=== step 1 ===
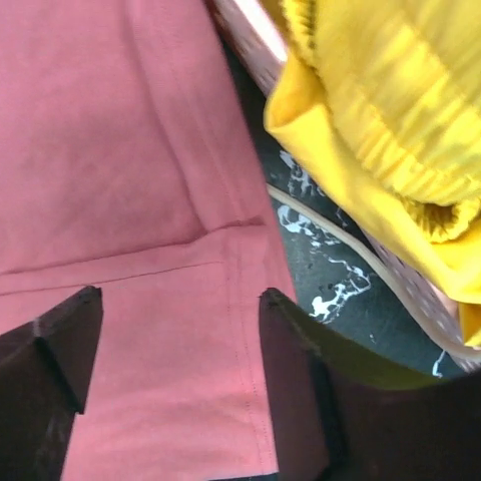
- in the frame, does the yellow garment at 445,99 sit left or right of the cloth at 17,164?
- Right
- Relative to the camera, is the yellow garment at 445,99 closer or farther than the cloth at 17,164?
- Closer
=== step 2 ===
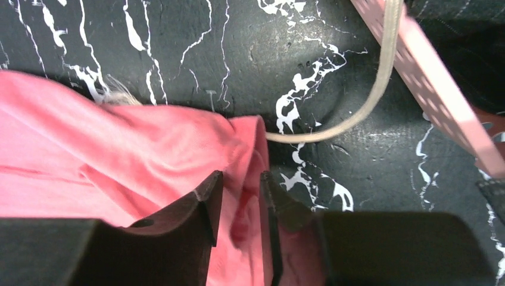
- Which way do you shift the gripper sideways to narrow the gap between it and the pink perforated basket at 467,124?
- Right
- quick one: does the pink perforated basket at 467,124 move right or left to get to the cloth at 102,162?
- Left
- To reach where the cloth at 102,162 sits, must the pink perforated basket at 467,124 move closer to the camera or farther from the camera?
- Farther
